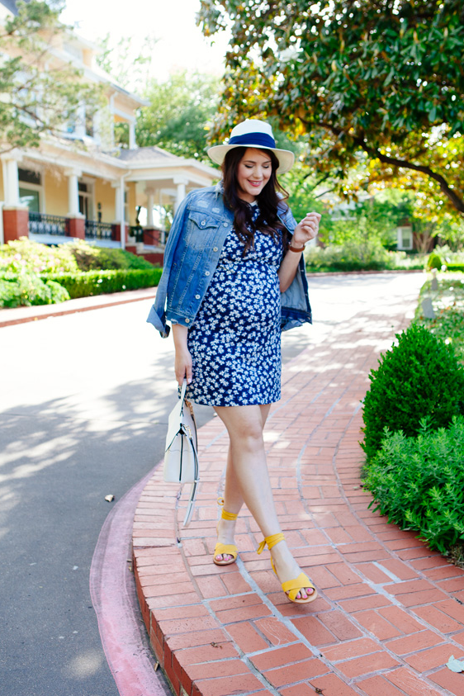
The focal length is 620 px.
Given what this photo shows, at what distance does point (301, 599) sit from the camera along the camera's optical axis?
8.12 ft

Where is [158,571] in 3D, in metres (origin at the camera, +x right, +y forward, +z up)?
(-0.33, 2.81, -1.01)

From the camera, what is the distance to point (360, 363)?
7.76m

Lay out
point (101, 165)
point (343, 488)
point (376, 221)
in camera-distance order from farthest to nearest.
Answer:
point (376, 221), point (101, 165), point (343, 488)

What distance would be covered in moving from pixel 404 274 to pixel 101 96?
67.0 ft

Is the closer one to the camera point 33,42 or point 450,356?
point 450,356

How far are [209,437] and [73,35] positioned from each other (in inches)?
601

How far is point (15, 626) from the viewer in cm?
258

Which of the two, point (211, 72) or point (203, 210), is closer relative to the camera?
point (203, 210)

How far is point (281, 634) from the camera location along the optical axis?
2.33 metres

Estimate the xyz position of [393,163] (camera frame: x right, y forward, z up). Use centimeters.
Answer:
(314, 1184, 358)

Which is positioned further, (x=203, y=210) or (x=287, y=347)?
(x=287, y=347)

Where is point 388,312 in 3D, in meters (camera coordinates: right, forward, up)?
(3.52, 13.80, 0.80)

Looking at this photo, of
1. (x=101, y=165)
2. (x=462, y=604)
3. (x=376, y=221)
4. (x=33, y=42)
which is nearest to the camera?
(x=462, y=604)

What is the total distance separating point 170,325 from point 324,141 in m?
10.7

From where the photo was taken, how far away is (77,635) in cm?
255

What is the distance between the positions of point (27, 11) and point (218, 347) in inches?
631

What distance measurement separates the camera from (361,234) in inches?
1378

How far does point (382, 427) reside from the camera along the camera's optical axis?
12.5 ft

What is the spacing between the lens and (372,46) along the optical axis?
821 centimetres

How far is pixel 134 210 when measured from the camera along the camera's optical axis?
30228 millimetres

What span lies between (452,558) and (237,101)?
32.7 feet

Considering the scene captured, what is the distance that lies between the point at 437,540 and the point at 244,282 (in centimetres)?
154
